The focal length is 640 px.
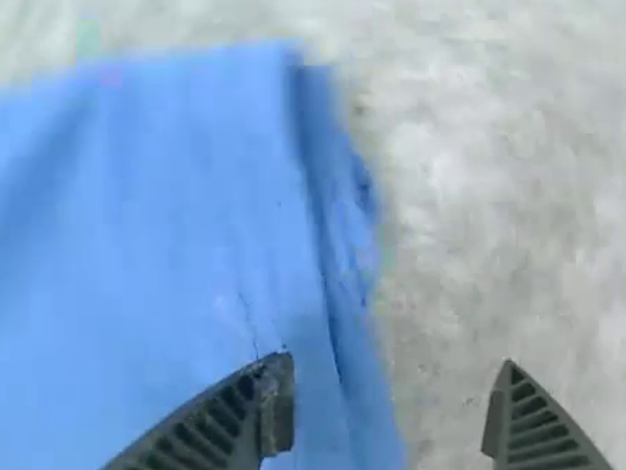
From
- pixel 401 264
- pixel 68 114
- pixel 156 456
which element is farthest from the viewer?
pixel 401 264

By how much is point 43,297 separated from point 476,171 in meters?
0.121

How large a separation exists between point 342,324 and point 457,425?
0.170 ft

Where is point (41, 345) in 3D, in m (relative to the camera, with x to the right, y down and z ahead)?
(-0.066, 0.027, 0.159)

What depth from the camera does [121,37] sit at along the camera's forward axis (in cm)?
15.7

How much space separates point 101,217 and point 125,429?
5.2 cm

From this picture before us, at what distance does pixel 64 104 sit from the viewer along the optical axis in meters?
0.154

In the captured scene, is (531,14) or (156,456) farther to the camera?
(531,14)

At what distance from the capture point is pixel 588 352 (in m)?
0.202

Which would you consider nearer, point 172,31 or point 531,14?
point 172,31

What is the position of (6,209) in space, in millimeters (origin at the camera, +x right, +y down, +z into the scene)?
(-71, -6, 153)

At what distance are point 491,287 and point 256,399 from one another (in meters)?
0.098

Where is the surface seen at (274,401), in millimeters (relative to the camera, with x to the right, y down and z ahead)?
(-7, 31, 120)

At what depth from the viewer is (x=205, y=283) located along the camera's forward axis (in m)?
0.159

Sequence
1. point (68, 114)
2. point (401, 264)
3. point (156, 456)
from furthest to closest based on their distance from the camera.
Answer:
point (401, 264)
point (68, 114)
point (156, 456)

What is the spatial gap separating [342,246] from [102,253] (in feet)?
0.202

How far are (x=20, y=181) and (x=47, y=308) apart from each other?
3.1cm

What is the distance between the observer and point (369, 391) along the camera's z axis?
7.15 inches

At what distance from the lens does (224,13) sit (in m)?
0.162

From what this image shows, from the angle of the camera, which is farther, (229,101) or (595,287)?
(595,287)

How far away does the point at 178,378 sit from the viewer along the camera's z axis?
6.11 inches

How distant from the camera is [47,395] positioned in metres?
0.159

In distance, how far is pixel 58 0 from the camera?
15.2 cm
